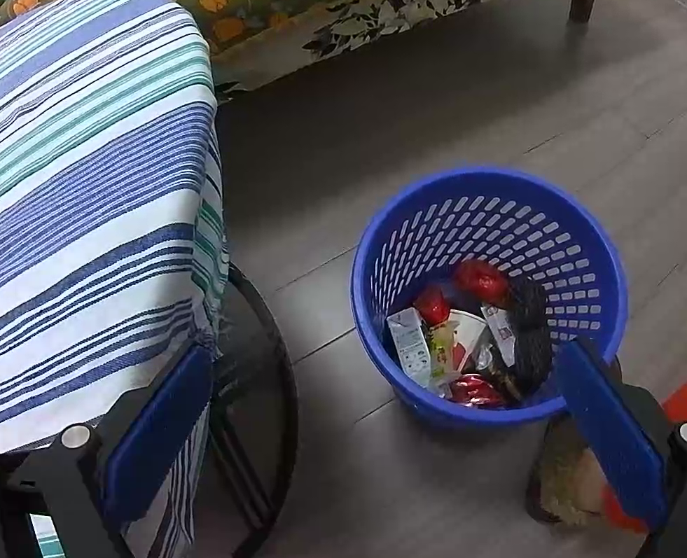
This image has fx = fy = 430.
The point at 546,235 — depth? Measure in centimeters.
43.2 cm.
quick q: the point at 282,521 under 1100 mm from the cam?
Yes.
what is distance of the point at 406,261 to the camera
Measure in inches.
19.5 in.
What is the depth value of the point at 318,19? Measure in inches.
23.2 in.
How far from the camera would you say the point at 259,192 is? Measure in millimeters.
737 mm.
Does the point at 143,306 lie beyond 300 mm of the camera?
No.
